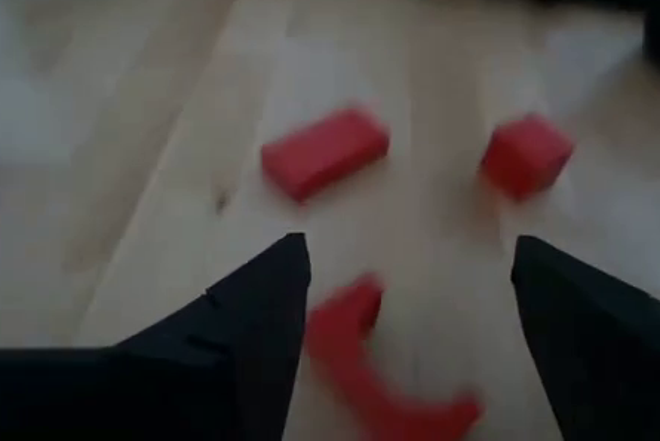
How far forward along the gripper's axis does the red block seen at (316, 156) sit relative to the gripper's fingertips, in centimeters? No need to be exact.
13 cm ahead.
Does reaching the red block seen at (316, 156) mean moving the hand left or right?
It's left for the red block seen at (316, 156).
